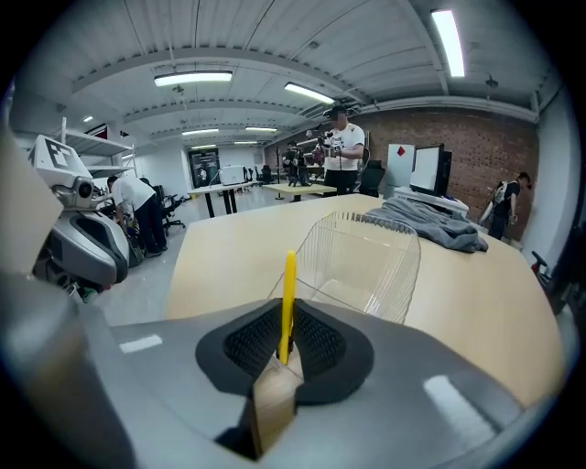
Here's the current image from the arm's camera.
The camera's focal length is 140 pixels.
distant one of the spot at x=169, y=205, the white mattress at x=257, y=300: can't see any white mattress
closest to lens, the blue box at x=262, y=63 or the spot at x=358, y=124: blue box not visible
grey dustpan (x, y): grey dustpan not visible
